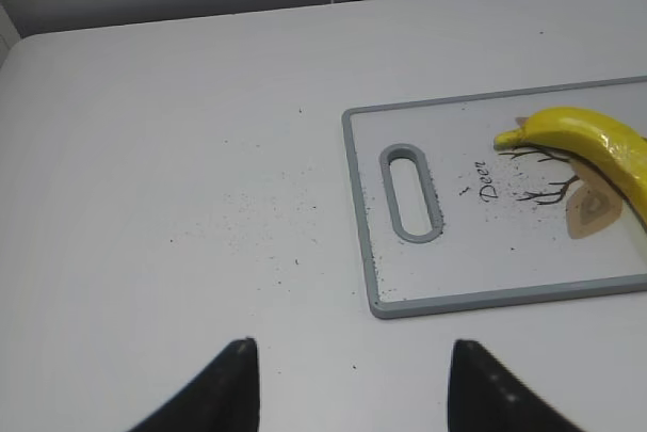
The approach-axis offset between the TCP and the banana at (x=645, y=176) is 28.1 cm.
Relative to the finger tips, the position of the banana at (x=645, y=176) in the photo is higher.
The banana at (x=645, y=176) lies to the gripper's right.
